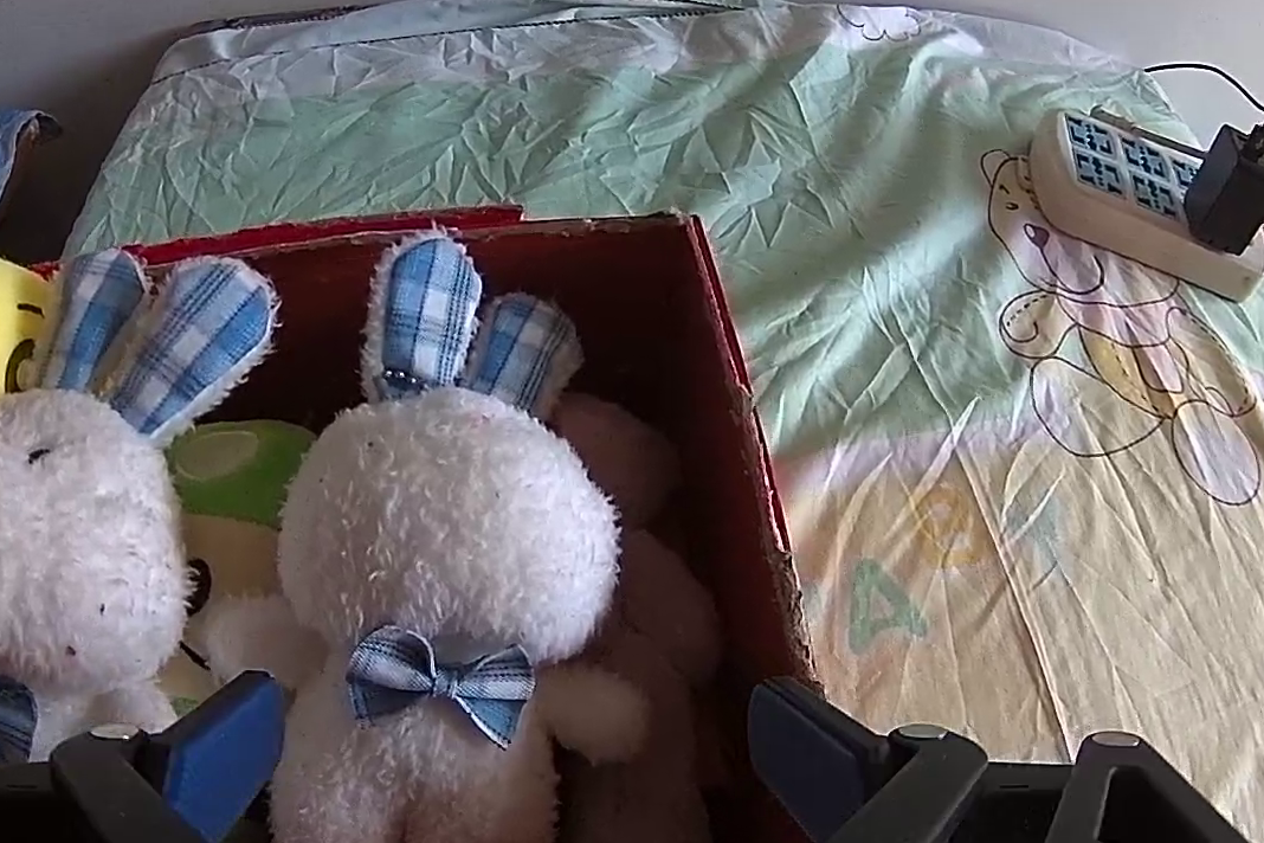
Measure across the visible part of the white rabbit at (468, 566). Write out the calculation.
Physical size ≈ 10.0 cm
Endpoints: (206, 609), (618, 542)
Size in the image = √((618 − 206)² + (609 − 542)²) = 417 px
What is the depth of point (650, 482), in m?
0.264
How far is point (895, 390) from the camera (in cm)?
38.6
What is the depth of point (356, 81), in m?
0.507
